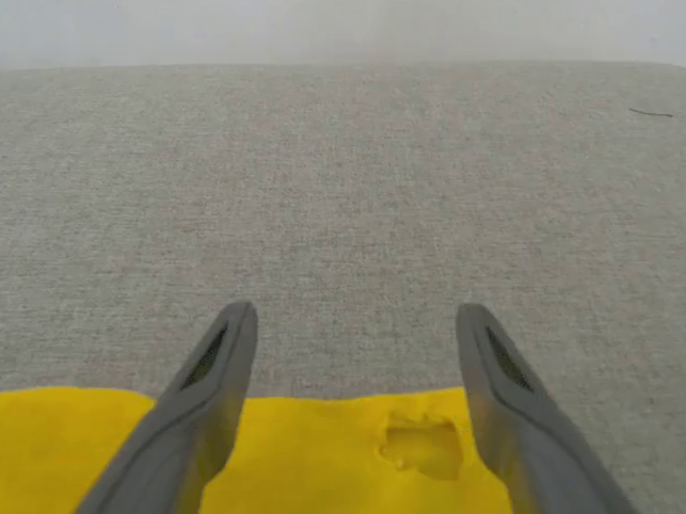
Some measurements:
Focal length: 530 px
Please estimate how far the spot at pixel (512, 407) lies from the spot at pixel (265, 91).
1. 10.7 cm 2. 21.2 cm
2.
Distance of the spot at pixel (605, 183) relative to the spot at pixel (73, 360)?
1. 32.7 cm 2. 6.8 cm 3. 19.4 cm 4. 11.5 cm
3.
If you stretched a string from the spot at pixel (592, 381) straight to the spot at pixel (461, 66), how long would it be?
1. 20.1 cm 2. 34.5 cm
1.
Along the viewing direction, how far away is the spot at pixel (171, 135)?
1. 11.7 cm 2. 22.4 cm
2.
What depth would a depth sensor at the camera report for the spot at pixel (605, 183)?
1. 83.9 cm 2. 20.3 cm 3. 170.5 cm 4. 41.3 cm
2.
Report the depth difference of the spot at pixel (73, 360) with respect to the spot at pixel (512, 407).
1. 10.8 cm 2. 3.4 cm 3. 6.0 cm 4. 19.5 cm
3.
